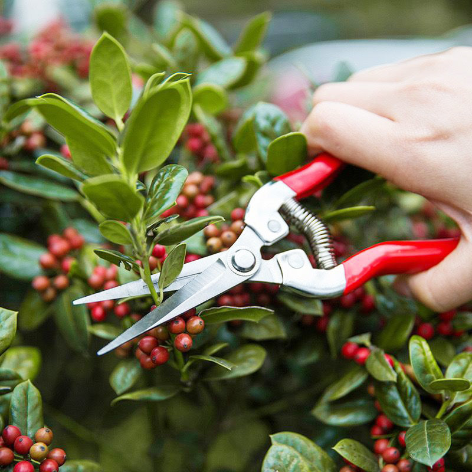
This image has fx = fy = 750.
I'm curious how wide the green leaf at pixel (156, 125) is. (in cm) 2.1
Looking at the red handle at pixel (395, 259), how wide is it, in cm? 1.6
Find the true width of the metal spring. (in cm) 1.1
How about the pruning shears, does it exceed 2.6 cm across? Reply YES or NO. YES
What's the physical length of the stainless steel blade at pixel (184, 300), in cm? 6.8
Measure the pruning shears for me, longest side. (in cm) 17.9
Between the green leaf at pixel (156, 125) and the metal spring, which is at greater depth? metal spring
